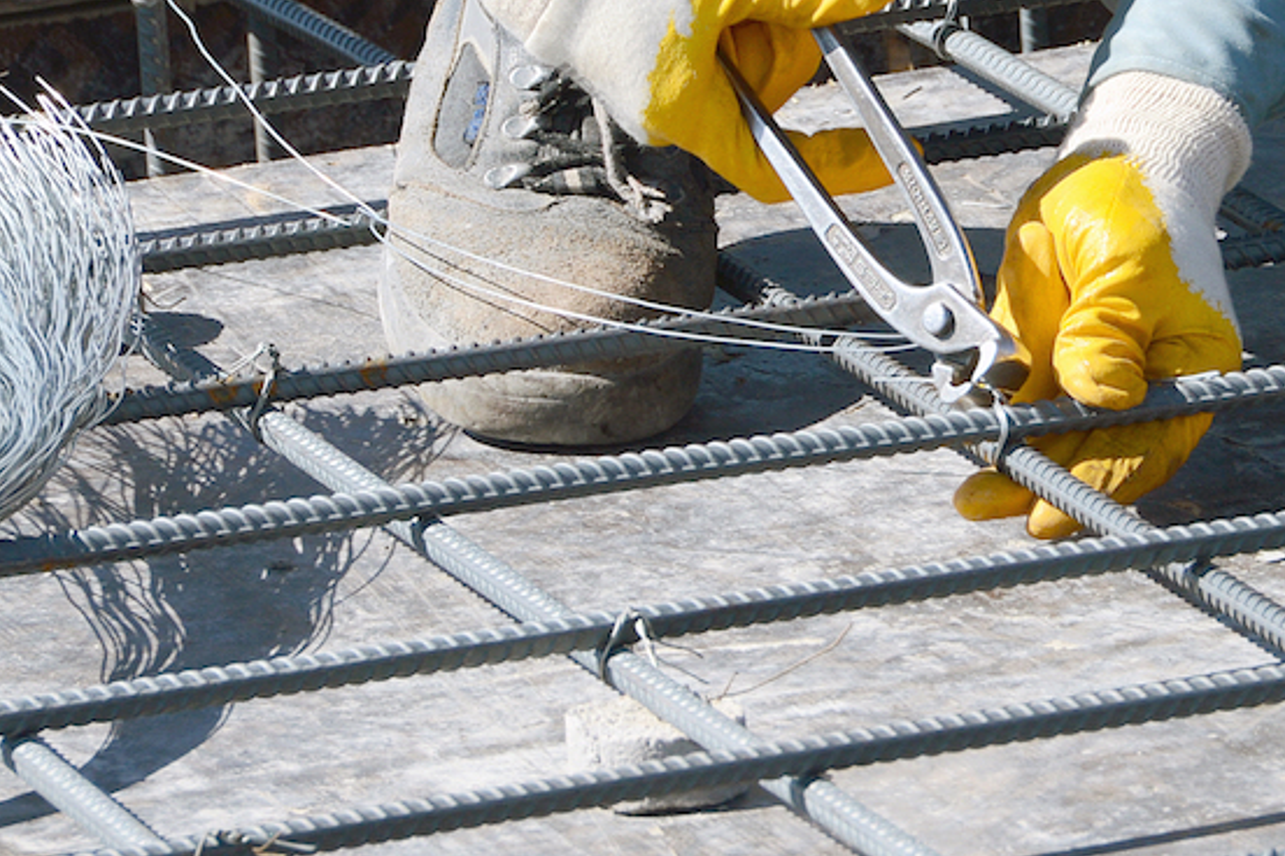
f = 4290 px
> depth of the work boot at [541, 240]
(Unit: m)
1.64 m.
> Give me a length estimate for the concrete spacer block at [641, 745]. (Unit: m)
0.06 m.
